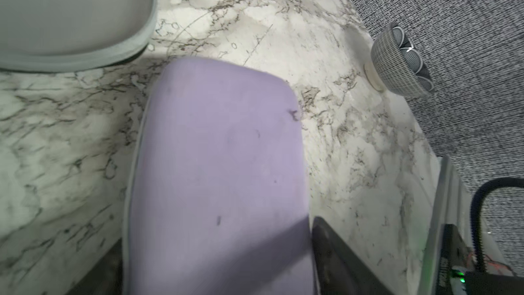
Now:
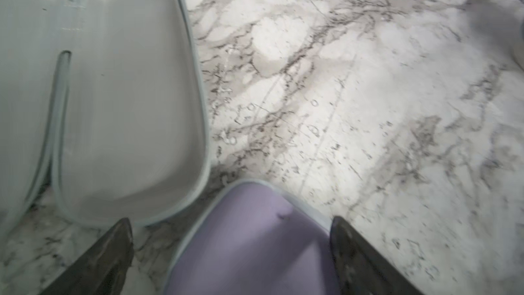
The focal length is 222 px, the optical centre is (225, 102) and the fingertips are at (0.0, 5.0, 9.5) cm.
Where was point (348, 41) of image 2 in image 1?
[268, 12]
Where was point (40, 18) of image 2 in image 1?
out of view
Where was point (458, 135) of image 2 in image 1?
[328, 105]
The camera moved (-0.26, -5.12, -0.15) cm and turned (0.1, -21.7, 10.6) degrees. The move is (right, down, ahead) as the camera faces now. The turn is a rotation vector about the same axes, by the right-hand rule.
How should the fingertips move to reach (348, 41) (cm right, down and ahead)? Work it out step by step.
In image 1: (268, 12)
Lens distortion: small
With the camera's turn undone = (268, 12) rotated by (-0.1, 21.7, -10.6) degrees = (345, -17)
Parallax in y = -17 - 41 = -58 px
Pixels from centre = -17 - 102 = -119 px
Depth = (focal length * move down - pixels from centre * move ahead) / parallax = (222 * (-5.12) - (-119) * (-0.15)) / (-58) = (-1136.64 - 17.85) / (-58) = -1154.49 / (-58) = 19.9 cm
Right of the camera ≈ 11.0 cm
Down from the camera ≈ -5.1 cm
From the fingertips = (right, down, depth) - fingertips = (11.0, -5.1, 19.9) - (0.0, 5.0, 9.5) = (11.0, -10.1, 10.4) cm
Between the fingers? no
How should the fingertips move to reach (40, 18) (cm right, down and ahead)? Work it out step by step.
In image 1: out of view, so can't triangulate
Estimated depth ≈ 15.8 cm
Right of the camera ≈ -13.3 cm
Down from the camera ≈ -5.6 cm
From the fingertips = (right, down, depth) - fingertips = (-13.3, -5.6, 15.8) - (0.0, 5.0, 9.5) = (-13.3, -10.6, 6.3) cm
Between the fingers? no
